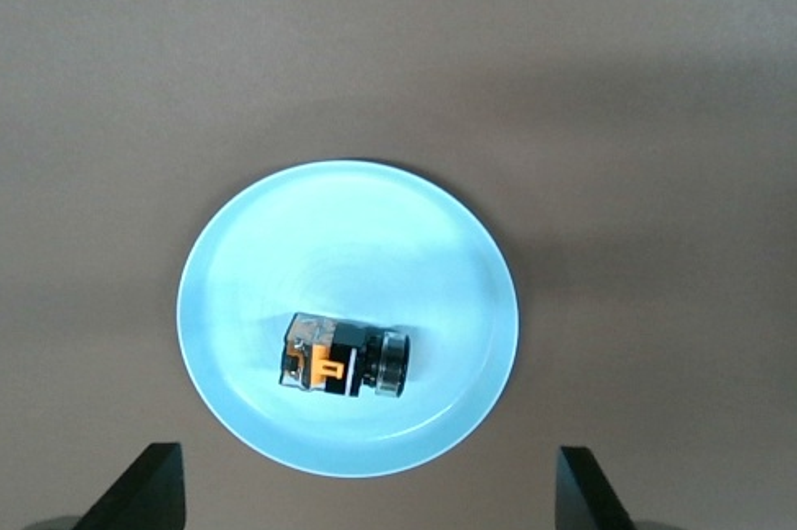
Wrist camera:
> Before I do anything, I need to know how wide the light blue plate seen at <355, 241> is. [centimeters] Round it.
Looks like 19 centimeters.
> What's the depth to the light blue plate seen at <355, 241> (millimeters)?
Approximately 347 millimeters.
